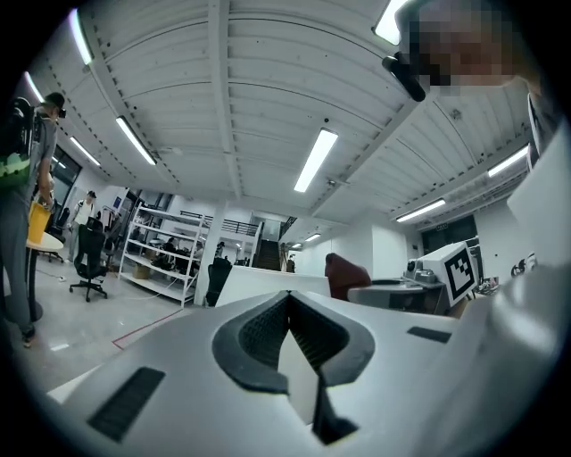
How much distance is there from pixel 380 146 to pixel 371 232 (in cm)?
206.9

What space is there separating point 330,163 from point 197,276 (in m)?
3.667

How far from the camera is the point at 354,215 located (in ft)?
11.850

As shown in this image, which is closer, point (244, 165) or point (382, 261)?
point (244, 165)

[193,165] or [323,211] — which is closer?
[193,165]

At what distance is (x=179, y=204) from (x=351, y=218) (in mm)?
6952

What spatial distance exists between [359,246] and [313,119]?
3.017 m

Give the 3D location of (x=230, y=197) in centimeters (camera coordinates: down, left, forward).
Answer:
(-77.4, 146.2, 336.3)

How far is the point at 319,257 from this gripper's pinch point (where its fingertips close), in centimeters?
515.0

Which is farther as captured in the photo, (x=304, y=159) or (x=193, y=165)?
(x=193, y=165)

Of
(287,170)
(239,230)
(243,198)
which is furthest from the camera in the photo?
(239,230)

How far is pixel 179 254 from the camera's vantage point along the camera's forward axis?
2376 millimetres

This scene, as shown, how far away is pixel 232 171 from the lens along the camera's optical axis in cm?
236.1

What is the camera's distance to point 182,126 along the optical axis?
5.050ft

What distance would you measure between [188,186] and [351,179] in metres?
4.021

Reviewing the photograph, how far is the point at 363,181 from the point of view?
2341mm

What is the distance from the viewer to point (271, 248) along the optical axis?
6.116m

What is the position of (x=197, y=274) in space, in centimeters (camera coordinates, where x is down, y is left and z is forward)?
(108.4, 201.3, 265.4)

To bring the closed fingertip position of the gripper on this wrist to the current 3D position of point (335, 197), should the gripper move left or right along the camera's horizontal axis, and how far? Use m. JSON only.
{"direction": "right", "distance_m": 1.125}

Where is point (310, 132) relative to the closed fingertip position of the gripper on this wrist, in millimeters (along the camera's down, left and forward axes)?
(-1358, -334, 1510)

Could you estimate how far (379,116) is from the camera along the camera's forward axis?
1.163m

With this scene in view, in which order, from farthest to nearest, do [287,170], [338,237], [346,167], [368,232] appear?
[338,237] > [368,232] > [287,170] > [346,167]

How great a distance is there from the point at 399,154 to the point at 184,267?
4833 millimetres

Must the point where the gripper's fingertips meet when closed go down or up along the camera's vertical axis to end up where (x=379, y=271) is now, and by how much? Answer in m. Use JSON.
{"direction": "down", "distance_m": 0.967}

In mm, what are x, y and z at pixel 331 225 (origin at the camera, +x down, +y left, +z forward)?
(-54, -1542, 4443)

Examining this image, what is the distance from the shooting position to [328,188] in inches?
108.98

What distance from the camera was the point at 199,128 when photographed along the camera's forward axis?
1.634 m
